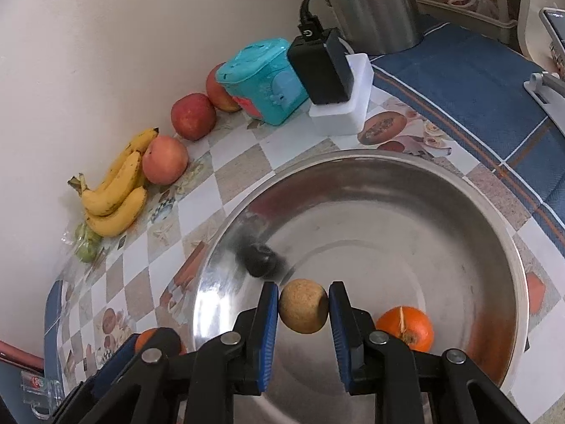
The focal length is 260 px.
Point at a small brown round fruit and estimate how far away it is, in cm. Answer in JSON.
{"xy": [302, 303], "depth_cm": 11.2}
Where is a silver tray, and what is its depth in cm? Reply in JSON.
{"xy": [391, 225], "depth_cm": 18.4}
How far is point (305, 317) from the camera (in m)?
0.11
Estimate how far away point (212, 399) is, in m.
0.05
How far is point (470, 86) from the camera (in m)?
0.20
